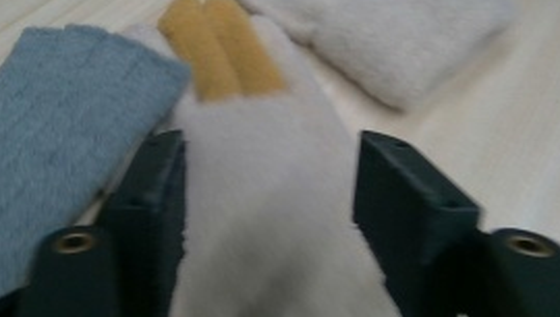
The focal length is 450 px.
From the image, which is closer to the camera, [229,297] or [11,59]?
[229,297]

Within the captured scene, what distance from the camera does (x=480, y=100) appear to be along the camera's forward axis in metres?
0.194

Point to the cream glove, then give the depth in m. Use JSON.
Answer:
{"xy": [260, 233], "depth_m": 0.160}

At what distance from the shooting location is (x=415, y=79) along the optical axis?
176 mm

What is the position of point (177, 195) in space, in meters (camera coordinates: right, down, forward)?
(-0.021, 0.008, 0.090)

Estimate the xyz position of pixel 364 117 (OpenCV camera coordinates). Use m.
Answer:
(0.033, -0.017, 0.187)

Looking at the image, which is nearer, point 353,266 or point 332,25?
point 353,266

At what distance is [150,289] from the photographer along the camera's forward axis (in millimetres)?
75

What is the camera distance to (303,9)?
0.651 ft

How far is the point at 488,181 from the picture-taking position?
17.6cm

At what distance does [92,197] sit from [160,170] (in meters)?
0.078

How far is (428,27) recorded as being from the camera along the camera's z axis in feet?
0.600

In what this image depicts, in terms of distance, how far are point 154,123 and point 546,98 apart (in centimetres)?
16.1

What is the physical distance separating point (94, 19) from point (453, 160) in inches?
6.68

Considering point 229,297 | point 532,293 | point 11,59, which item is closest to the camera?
point 532,293

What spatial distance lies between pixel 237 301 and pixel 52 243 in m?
0.091

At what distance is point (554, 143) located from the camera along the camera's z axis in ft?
0.612

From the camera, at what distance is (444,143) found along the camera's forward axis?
7.21 inches

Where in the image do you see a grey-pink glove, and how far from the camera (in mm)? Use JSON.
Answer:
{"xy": [1, 160], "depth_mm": 152}
